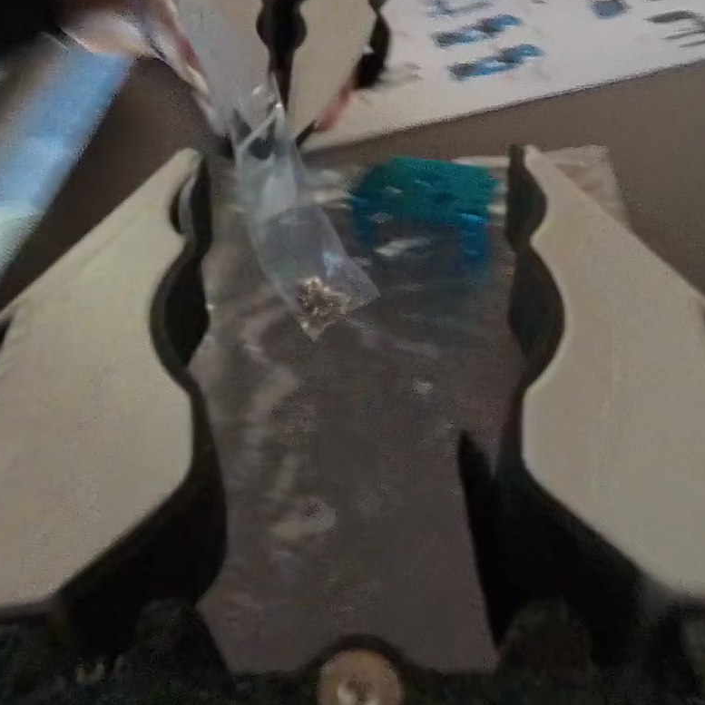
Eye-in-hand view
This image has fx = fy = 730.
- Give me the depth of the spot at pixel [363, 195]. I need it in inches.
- 11.7 inches
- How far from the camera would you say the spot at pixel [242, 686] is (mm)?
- 57 millimeters
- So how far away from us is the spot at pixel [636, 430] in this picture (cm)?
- 7.8 centimeters
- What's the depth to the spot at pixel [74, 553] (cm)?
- 7.0 centimeters
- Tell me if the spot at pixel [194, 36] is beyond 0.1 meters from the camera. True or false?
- true
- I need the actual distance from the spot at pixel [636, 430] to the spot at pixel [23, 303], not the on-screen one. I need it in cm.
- 7.5 centimeters
